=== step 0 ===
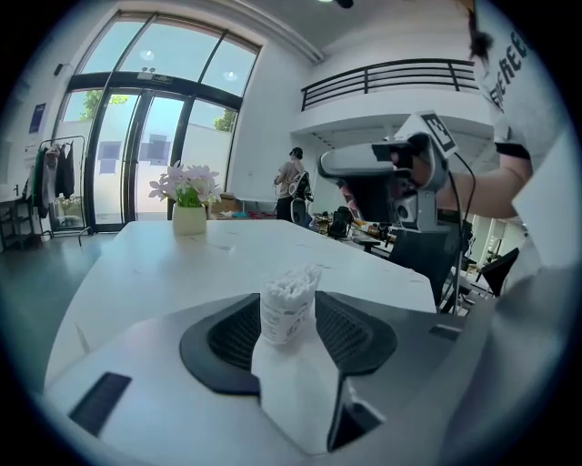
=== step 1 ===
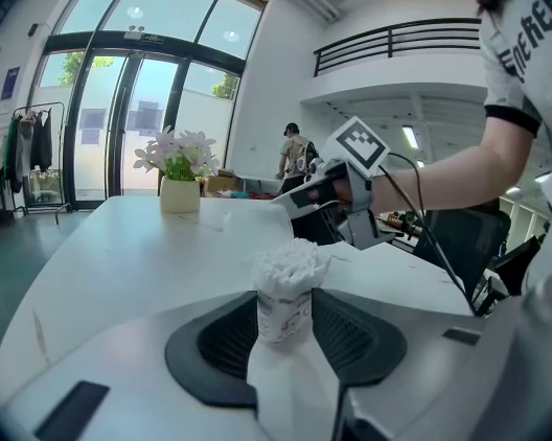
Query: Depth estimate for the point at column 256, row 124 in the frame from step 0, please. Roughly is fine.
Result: 7 ft
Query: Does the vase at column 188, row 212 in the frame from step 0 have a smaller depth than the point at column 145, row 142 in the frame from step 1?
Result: Yes
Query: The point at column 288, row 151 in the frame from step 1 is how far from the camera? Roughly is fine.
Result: 7 ft
